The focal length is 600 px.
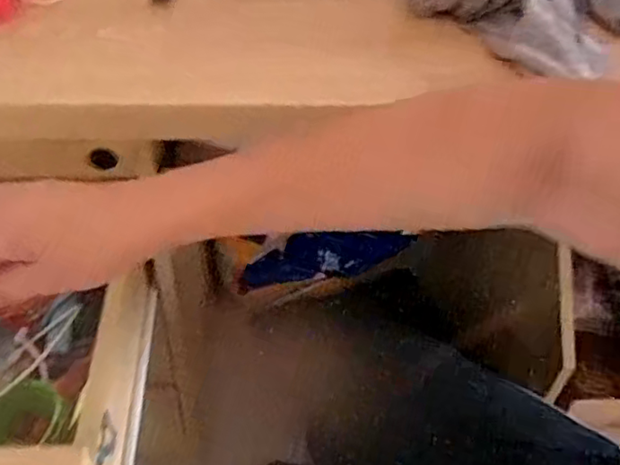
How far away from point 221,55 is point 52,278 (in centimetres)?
22.0

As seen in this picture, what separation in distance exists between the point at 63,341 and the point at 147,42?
0.286m

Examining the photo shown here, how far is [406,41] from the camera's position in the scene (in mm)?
452

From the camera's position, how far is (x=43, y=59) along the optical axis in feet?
1.401

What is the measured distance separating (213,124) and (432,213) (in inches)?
6.39

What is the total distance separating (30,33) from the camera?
440mm

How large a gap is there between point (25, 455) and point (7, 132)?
0.696 feet

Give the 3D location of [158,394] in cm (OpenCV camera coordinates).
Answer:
(-20.4, 21.4, 82.8)

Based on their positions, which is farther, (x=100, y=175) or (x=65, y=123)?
(x=100, y=175)

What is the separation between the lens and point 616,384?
857 millimetres

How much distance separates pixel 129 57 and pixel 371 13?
0.196 meters

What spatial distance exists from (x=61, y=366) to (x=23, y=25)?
11.82 inches

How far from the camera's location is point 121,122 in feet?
1.335

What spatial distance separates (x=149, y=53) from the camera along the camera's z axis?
450 millimetres

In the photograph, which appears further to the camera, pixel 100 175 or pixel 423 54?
pixel 100 175

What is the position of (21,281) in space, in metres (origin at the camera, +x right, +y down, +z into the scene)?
(-0.151, 0.025, 0.315)

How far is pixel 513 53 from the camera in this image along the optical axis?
1.412ft

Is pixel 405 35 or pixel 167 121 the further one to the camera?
pixel 405 35

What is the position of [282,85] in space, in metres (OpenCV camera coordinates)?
(-0.020, -0.105, 0.417)

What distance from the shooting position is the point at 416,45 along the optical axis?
0.448m

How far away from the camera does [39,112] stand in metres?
0.395
